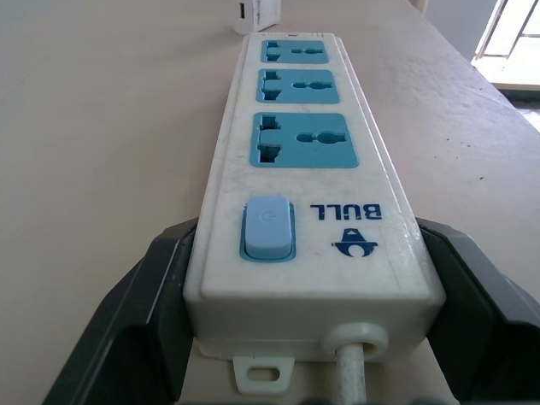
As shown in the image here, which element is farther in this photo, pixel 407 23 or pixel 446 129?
pixel 407 23

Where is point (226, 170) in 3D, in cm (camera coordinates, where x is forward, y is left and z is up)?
(9.9, 1.3, 0.9)

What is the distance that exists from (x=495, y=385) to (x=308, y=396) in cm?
4.3

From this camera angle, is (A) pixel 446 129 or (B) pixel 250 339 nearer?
(B) pixel 250 339

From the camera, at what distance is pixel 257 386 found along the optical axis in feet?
0.284

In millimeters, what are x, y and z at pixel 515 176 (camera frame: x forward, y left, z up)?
(141, -104, 11)

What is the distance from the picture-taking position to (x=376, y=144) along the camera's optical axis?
109mm

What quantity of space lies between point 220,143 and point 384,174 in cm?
5.2

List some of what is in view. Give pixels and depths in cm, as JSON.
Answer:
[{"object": "strip", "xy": [307, 207], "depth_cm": 8.8}]

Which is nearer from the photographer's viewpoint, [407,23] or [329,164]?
[329,164]

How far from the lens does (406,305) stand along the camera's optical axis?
0.071 metres

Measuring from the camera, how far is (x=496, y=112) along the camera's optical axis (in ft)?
0.598

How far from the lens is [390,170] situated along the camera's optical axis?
9.9 cm

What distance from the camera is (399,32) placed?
0.279 m

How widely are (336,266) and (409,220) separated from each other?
0.024m

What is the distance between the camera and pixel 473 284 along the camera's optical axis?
0.212 ft

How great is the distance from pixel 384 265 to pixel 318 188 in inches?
1.12

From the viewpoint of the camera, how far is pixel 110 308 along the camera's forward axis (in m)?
0.062
